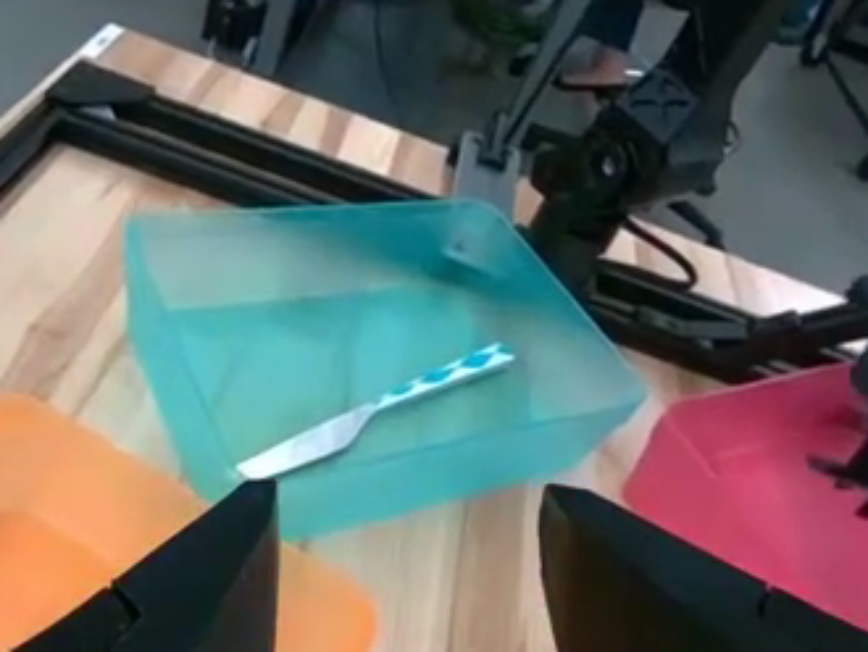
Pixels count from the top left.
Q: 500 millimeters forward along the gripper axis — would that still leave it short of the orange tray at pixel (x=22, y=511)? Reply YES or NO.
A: NO
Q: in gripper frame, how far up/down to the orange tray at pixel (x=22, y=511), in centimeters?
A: 14 centimeters down
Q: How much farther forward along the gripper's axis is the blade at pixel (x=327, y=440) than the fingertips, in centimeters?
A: About 33 centimeters
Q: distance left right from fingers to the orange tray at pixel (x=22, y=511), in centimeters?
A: 15 centimeters to the left
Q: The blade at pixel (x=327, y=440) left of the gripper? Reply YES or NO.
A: YES
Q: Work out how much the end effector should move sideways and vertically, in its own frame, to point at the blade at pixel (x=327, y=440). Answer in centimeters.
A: 1 centimeter to the left, 14 centimeters down
